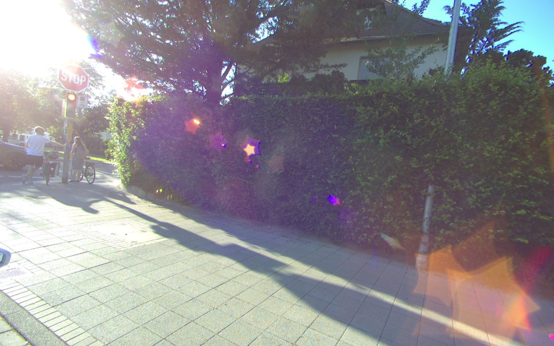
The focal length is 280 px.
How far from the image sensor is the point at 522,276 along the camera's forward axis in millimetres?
4216

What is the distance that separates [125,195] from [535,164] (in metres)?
9.75

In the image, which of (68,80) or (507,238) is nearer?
(507,238)

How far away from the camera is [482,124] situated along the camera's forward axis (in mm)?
4303

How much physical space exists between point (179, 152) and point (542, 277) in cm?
754

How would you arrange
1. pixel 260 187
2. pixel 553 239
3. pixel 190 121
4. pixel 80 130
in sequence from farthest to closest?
pixel 80 130 > pixel 190 121 > pixel 260 187 > pixel 553 239

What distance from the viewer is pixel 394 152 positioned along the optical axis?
4.92 metres

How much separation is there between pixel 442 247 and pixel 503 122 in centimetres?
202

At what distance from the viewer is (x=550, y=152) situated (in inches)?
158

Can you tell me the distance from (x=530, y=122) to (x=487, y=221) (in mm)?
1483

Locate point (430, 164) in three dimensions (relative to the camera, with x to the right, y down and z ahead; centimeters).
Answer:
(254, -26, 473)

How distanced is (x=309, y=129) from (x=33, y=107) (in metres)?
31.7

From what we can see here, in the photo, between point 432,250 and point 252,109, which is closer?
point 432,250

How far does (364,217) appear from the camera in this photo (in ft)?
17.1

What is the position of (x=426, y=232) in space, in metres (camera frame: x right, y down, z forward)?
(2.48, 0.84, 4.74)

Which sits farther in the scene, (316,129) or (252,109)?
(252,109)

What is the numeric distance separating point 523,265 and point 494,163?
1.54m

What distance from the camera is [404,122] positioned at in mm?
4845

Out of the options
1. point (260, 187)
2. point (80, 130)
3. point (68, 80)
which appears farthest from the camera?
point (80, 130)

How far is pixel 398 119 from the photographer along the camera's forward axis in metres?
4.88

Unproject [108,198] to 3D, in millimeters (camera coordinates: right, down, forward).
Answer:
(-4821, 496, 8099)

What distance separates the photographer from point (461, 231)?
176 inches

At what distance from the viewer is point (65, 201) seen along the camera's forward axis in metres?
7.13
